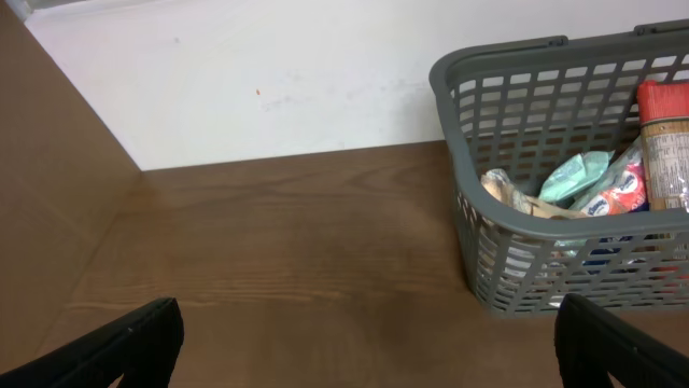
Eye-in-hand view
**If the camera panned right, would the pale green wipes packet at (x=577, y=174)'s distance from the centre of the view grow?**
No.

**Which way, right or left, should the basket at (x=536, y=96) be pushed, as seen from the camera, to bring it to the middle of the picture?**
Left.

